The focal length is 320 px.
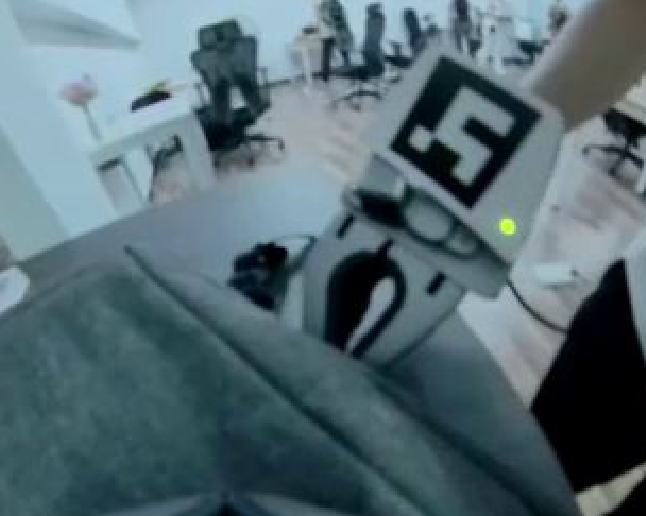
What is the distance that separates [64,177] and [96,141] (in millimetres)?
632

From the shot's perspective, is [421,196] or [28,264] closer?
[421,196]

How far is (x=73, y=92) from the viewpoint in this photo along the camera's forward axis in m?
1.067

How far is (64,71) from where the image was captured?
4.406 feet

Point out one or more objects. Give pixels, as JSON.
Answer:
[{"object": "grey fabric", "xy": [92, 389]}]

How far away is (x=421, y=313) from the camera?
0.594 feet

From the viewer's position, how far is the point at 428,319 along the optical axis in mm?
179

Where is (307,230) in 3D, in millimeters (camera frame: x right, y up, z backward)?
(-19, 34, -409)

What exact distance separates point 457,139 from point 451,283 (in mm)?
72

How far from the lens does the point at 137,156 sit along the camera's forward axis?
235.6 cm

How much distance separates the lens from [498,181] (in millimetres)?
141

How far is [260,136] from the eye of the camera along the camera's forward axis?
289.1cm

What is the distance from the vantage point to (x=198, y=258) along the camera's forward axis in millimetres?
380

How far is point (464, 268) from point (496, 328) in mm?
1231

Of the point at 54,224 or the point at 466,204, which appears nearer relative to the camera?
the point at 466,204

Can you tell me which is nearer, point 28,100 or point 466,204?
point 466,204

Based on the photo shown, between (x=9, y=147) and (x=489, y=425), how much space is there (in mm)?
966

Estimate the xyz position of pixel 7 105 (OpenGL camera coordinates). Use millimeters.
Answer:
(-710, 441, -533)
